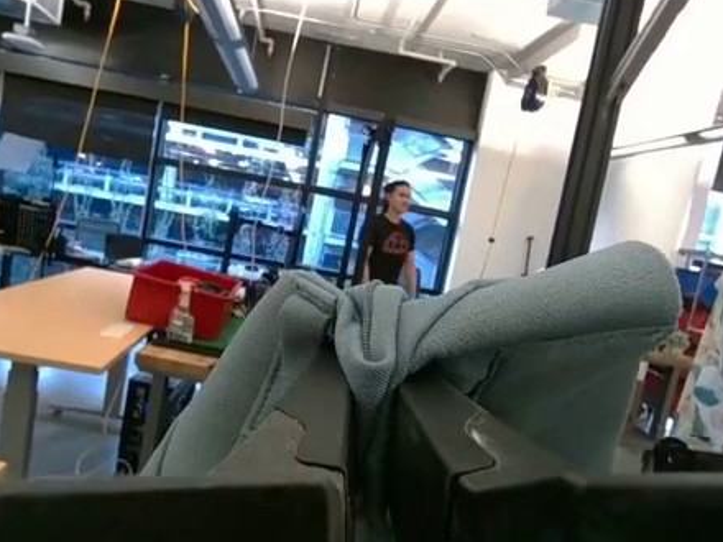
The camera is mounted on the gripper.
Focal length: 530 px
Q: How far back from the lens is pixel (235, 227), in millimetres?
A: 3254
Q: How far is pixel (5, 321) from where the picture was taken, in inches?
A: 73.9
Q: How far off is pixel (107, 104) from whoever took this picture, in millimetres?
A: 3017
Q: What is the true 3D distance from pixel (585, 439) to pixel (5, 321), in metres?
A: 2.256
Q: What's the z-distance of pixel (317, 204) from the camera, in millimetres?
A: 3313
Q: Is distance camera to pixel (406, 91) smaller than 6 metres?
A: yes
